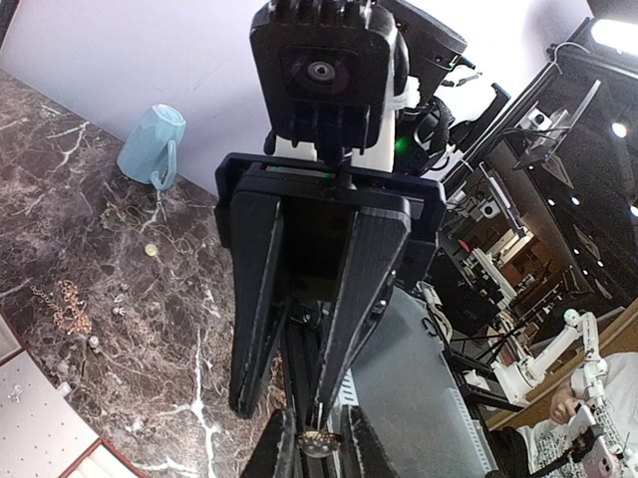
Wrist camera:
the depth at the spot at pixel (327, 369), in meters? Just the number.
0.103
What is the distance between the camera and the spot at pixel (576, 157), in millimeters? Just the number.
3264
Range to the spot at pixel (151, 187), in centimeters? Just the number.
49.5
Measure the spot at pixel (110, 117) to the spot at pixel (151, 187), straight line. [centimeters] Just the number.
22.1
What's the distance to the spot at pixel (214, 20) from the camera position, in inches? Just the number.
19.6
